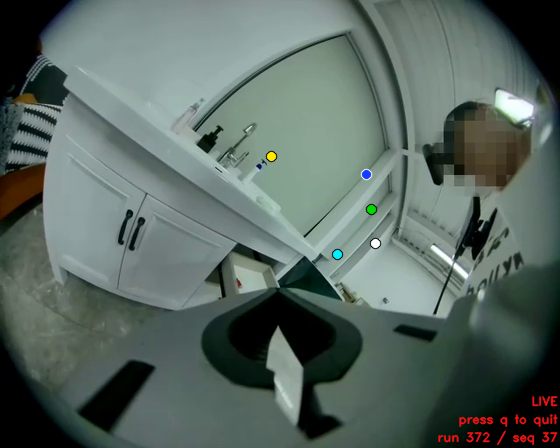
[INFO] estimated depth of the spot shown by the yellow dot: 3.0 ft.
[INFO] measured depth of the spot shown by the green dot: 6.6 ft.
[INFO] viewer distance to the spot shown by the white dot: 8.4 ft.
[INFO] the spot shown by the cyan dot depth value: 7.2 ft.
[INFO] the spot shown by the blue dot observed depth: 4.9 ft.
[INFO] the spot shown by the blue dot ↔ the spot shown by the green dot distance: 2.6 ft.
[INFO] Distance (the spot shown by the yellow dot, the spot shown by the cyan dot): 6.5 ft.
